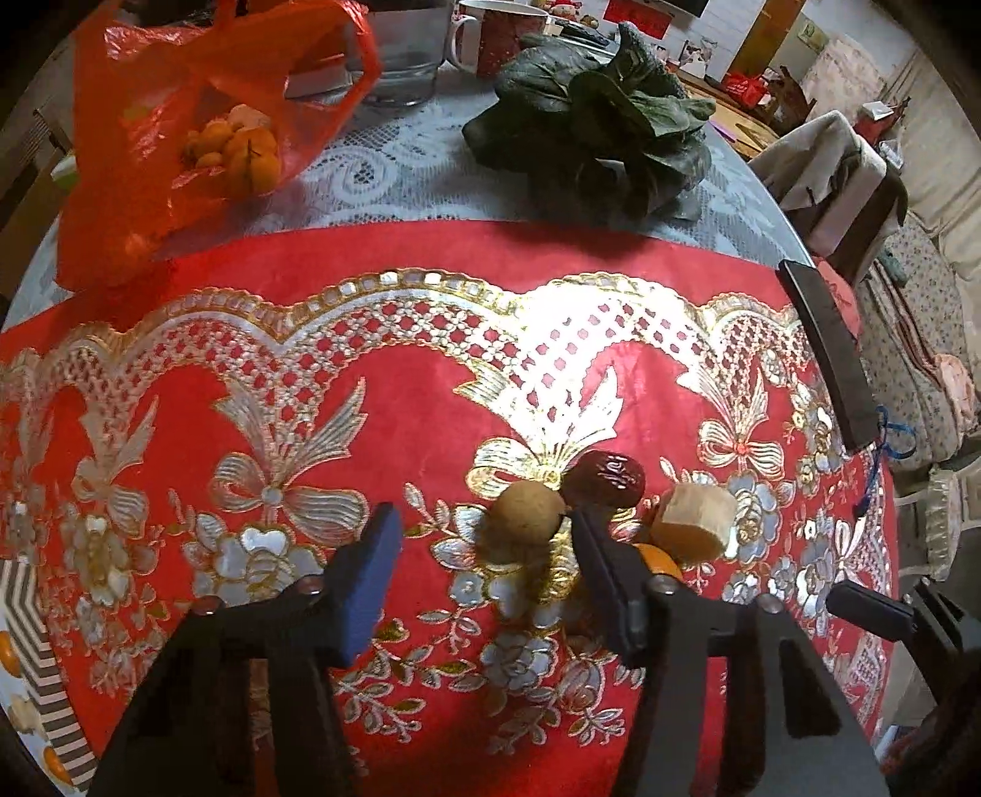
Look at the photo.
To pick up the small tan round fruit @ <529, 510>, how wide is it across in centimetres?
2

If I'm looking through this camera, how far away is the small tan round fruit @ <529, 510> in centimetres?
12

